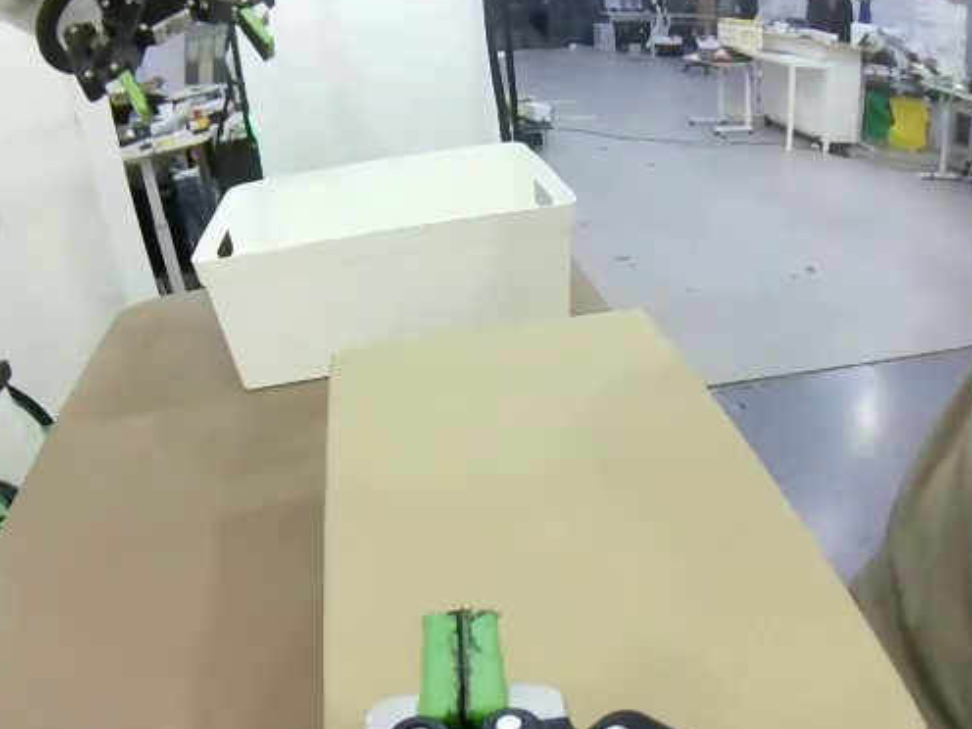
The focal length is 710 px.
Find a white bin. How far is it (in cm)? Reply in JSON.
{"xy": [320, 263], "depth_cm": 60.4}
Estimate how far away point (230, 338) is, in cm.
63.8
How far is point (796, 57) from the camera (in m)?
4.258
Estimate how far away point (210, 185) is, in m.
3.177
